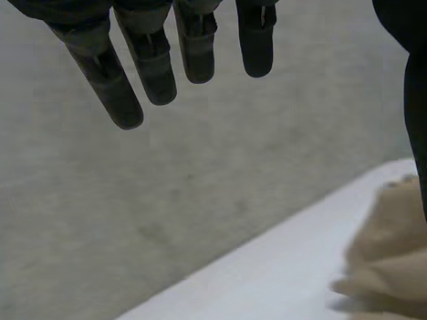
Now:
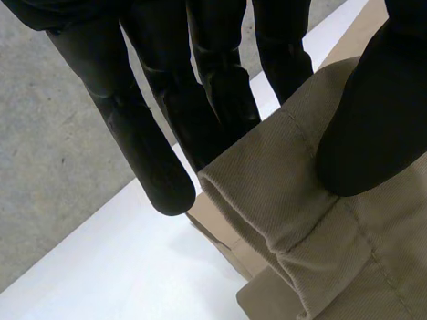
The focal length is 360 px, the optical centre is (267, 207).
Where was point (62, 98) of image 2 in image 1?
[31, 243]
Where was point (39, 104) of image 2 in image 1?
[4, 246]
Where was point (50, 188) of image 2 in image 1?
out of view
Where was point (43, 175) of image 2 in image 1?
out of view
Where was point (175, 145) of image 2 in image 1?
[138, 307]
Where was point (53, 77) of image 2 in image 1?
[30, 222]
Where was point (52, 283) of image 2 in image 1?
out of view
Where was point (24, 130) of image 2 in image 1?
out of view
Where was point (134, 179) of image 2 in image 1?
out of view
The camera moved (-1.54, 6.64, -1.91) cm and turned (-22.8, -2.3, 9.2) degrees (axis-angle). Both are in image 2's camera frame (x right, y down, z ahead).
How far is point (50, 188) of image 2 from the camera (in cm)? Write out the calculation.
Same point in image 1: out of view, so can't triangulate
Depth by eye ≈ 59.1 cm
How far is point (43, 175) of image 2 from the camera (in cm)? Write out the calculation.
Same point in image 1: out of view, so can't triangulate
Depth by eye ≈ 58.1 cm
